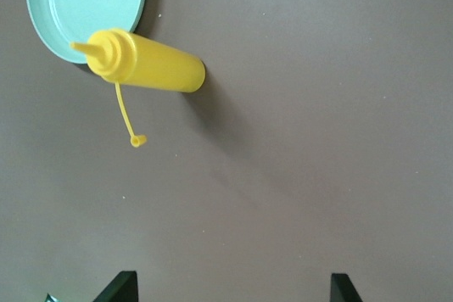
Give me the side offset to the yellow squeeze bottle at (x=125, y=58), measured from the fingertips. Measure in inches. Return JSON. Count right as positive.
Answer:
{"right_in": -4.0}
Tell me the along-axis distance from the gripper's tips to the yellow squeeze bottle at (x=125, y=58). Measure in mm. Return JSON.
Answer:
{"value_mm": 130}
